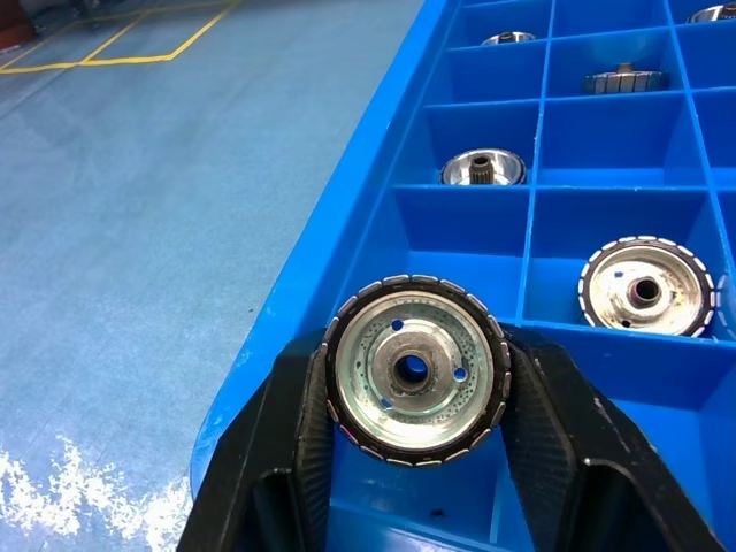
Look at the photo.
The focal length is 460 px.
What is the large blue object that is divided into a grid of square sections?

A compartmented plastic tray

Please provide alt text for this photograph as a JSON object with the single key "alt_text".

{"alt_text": "A black two-fingered gripper holds a round metal part with a dark, notched rim above a blue divided tray containing similar parts."}

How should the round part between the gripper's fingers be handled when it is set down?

It should be lowered gently into an empty compartment and released only once it is resting stably, so that its notched rim is not knocked against the dividers.

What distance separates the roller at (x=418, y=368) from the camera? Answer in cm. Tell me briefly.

Roughly 9.5 centimeters.

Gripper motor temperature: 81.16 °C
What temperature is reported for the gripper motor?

The reported gripper motor temperature is 81.16 °C.

